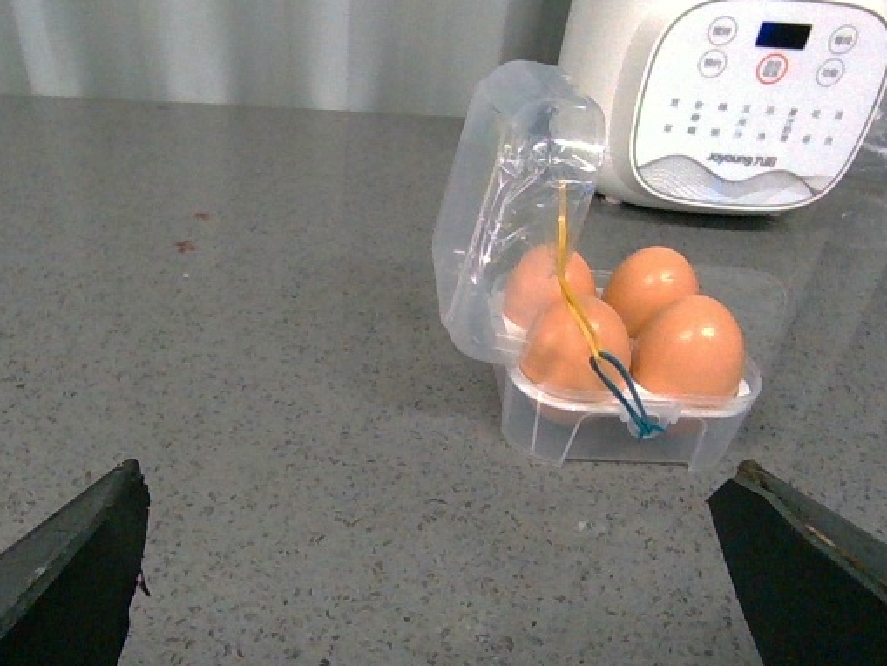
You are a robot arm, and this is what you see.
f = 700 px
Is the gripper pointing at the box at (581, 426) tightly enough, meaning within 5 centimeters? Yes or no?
No.
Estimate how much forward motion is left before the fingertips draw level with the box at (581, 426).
13.2 centimeters.
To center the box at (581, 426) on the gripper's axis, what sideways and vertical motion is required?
Right 7.1 centimeters / down 8.9 centimeters.
